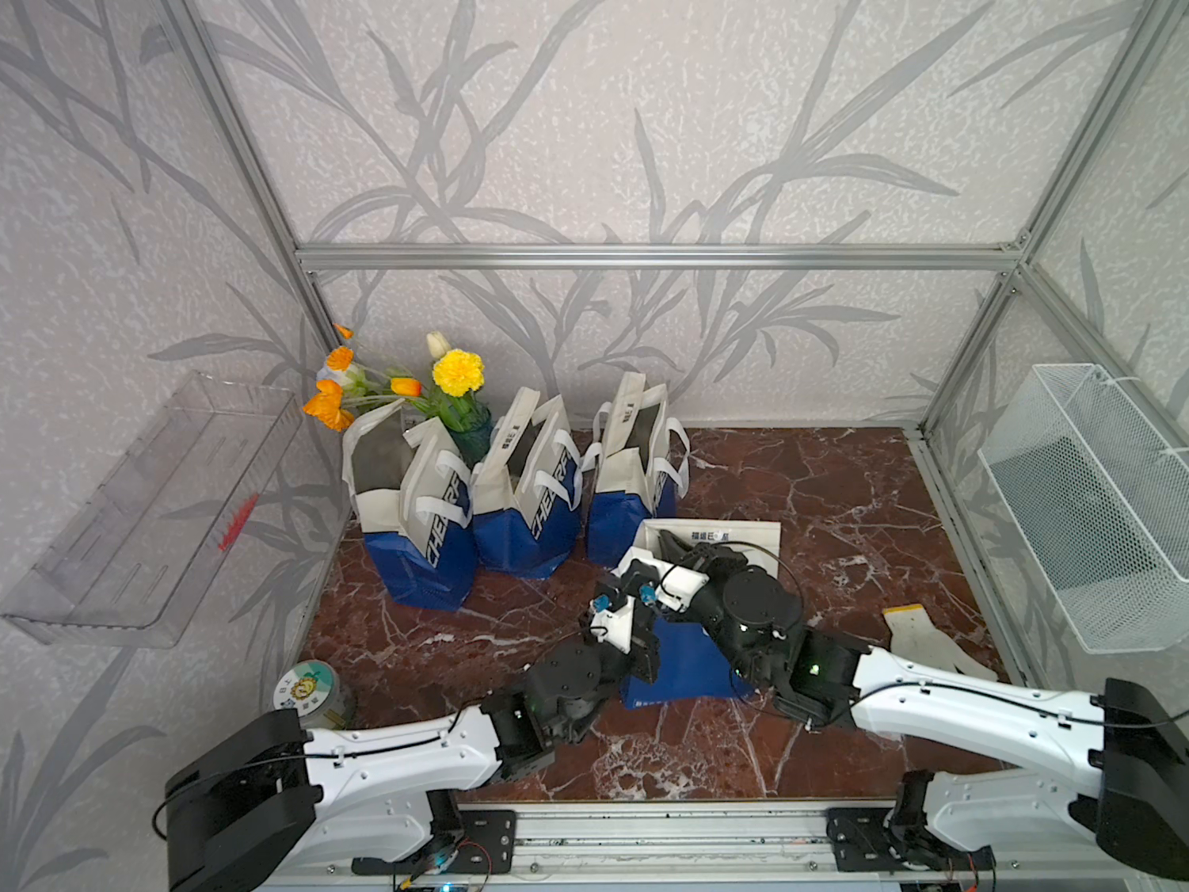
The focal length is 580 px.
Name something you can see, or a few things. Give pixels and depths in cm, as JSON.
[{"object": "blue glass vase", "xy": [470, 422], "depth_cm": 99.6}, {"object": "artificial flower bouquet", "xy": [344, 389], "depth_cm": 92.8}]
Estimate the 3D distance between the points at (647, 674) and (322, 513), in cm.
74.2
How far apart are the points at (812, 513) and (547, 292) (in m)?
0.634
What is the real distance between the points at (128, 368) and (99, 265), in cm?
11.1
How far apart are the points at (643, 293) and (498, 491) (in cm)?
45.8
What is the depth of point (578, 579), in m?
1.002
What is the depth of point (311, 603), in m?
1.030
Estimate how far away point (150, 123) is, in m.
0.698
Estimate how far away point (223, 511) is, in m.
0.642
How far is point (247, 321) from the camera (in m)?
0.879
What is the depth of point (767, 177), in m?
0.891
